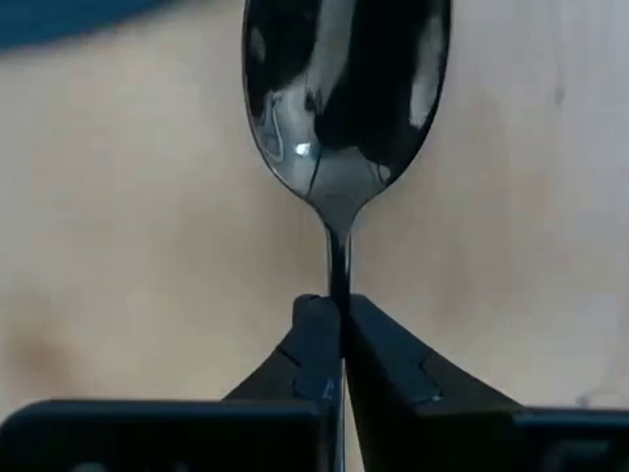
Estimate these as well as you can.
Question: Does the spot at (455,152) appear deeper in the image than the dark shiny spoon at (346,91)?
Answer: Yes.

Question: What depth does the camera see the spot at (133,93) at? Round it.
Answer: About 12 cm.

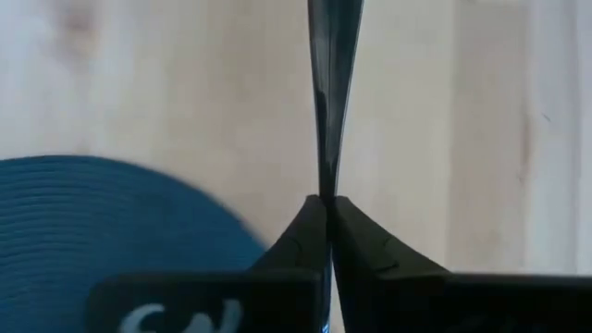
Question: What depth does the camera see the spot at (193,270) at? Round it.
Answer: About 20 cm.

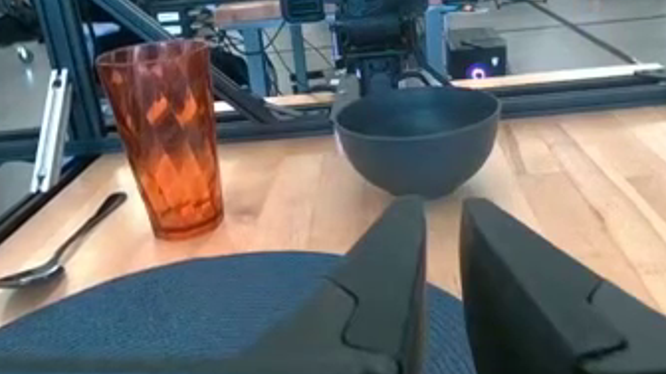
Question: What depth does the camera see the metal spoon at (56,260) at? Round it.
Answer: About 54 cm.

